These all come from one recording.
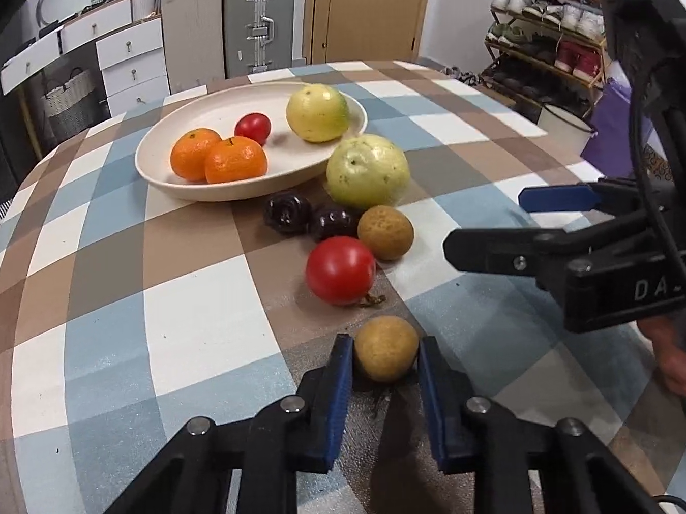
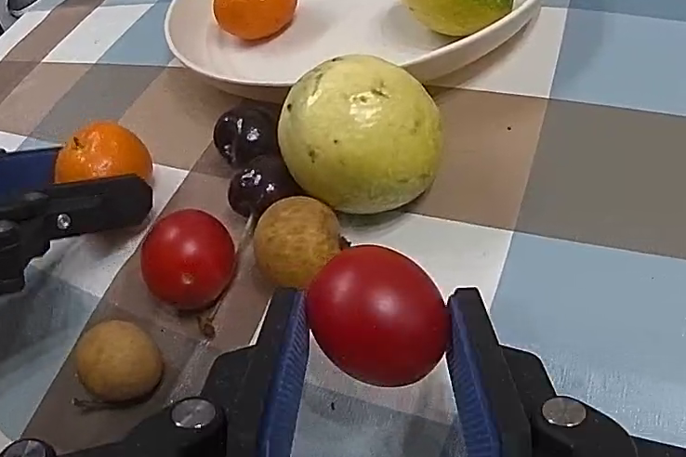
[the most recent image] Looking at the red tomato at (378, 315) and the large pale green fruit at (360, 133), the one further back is the large pale green fruit.
